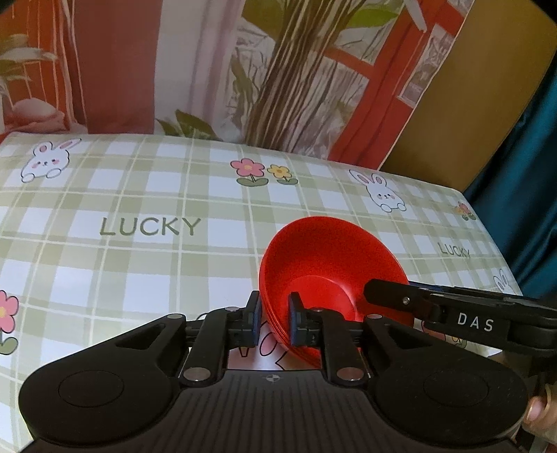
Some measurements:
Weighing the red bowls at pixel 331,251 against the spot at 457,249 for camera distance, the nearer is the red bowls at pixel 331,251.
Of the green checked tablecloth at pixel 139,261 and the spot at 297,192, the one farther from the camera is the spot at 297,192.
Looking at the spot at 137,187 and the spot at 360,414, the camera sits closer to the spot at 360,414.
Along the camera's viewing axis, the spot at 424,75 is 276 mm out.
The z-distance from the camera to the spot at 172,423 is 41 mm.
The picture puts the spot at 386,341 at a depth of 73 mm.
